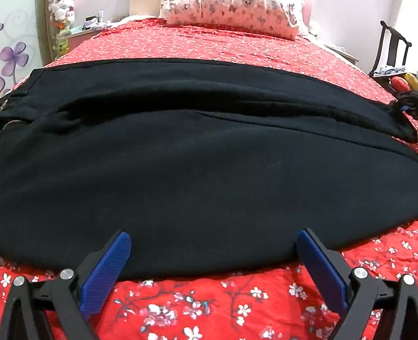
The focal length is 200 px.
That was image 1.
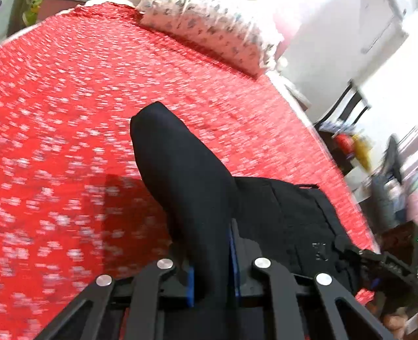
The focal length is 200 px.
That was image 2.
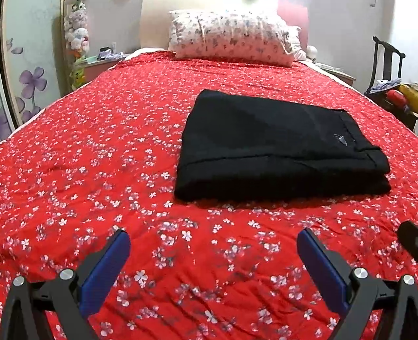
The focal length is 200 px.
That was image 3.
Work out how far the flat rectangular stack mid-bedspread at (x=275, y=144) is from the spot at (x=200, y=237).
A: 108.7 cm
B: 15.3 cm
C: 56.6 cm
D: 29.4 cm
B
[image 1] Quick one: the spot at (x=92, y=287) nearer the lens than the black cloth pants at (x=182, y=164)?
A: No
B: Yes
B
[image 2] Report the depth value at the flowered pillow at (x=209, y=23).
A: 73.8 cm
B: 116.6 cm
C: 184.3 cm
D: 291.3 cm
A
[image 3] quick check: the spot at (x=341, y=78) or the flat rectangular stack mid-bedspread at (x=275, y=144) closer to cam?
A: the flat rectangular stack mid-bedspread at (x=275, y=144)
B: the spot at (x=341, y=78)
A
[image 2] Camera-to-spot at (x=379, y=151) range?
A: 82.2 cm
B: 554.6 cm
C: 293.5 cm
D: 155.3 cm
D
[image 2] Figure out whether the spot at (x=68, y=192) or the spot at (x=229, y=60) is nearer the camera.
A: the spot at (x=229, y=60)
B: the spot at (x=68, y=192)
B
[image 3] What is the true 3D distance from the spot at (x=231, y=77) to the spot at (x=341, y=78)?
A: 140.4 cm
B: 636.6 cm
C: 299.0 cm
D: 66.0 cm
A
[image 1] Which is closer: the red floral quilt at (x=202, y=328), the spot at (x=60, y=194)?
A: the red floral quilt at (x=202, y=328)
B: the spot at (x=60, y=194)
A
